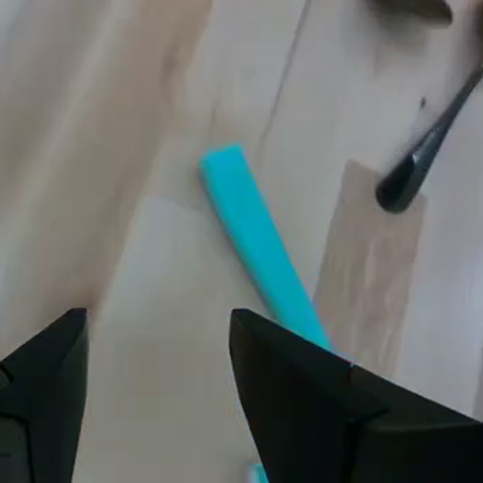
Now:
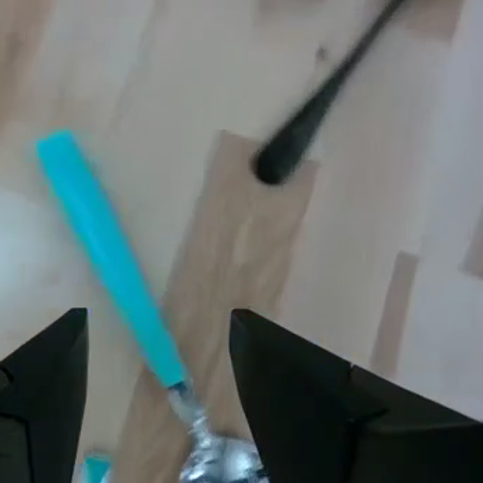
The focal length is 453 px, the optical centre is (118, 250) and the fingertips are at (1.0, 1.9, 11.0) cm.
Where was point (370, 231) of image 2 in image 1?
[470, 258]
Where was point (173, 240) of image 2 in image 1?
[315, 254]
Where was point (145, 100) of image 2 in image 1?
[286, 126]
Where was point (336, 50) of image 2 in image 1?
[433, 102]
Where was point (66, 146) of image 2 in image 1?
[233, 155]
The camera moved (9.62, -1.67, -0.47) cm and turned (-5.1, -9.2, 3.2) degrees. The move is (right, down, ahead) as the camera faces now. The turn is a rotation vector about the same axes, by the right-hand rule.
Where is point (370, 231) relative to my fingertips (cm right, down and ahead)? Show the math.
In image 1: (470, 258)
Lens distortion: small
With the camera's turn undone = (470, 258) rotated by (5.1, 9.2, -3.2) degrees = (605, 190)
Disparity in x = 605 − 370 = 235 px
Pixels from centre = 605 − 118 = 487 px
Depth = (focal length × move right − pixels from centre × move ahead) ÷ disparity = (453 × 9.62 − 487 × (-0.47)) ÷ 235 = (4357.86 − (-228.89)) ÷ 235 = 4586.75 ÷ 235 = 19.5 cm
Right of the camera ≈ 11.0 cm
Down from the camera ≈ -0.8 cm
From the fingertips = (right, down, depth) − fingertips = (11.0, -0.8, 19.5) − (1.0, 1.9, 11.0) = (10.0, -2.7, 8.5) cm
Would the fingertips close on that exact spot? no
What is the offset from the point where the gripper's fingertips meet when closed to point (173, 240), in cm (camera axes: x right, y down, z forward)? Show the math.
In image 1: (315, 254)
Lens distortion: small
With the camera's turn undone = (315, 254) rotated by (5.1, 9.2, -3.2) degrees = (409, 198)
Disparity in x = 409 − 173 = 236 px
Pixels from centre = 409 − 118 = 291 px
Depth = (focal length × move right − pixels from centre × move ahead) ÷ disparity = (453 × 9.62 − 291 × (-0.47)) ÷ 236 = (4357.86 − (-136.77)) ÷ 236 = 4494.63 ÷ 236 = 19.0 cm
Right of the camera = (x − centre x) × depth ÷ focal length = (173 − 118) × 19.0 ÷ 453 = 2.3 cm
Down from the camera = (y − centre y) × depth ÷ focal length = (240 − 250) × 19.0 ÷ 453 = -0.4 cm
From the fingertips = (right, down, depth) − fingertips = (2.3, -0.4, 19.0) − (1.0, 1.9, 11.0) = (1.3, -2.3, 8.0) cm
Would the fingertips close on that exact spot? no
